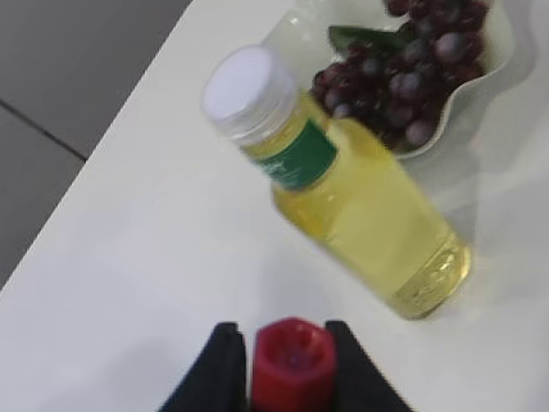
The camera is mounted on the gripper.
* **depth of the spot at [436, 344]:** 38.4 cm
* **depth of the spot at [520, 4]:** 47.7 cm
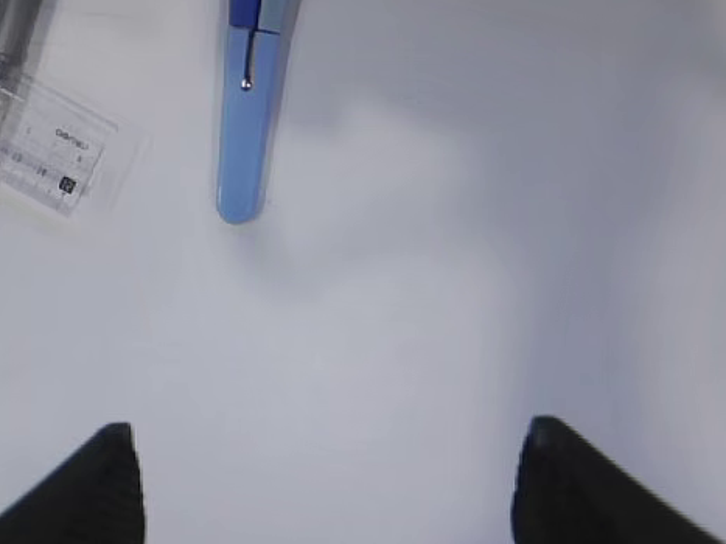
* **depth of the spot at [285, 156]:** 28.3 cm
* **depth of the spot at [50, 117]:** 28.1 cm
